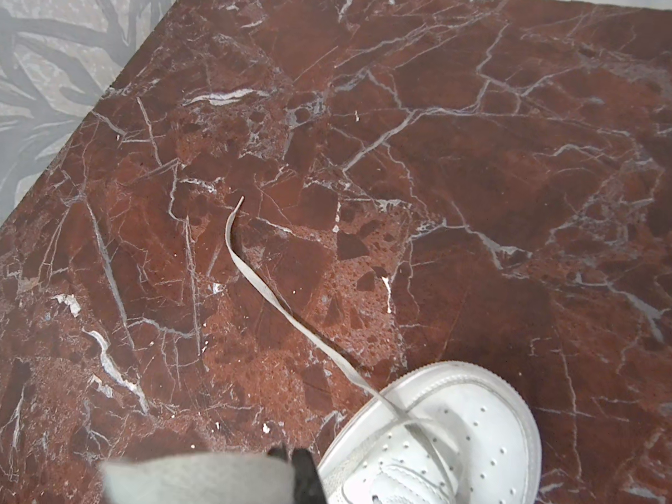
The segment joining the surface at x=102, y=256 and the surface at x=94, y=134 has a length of 197 mm.
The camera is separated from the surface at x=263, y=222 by 351 mm.
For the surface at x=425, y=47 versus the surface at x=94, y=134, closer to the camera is the surface at x=425, y=47.
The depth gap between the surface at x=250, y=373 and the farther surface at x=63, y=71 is 216 mm.
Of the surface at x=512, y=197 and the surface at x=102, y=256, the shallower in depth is the surface at x=512, y=197.
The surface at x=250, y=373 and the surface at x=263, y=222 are 129 mm apart.
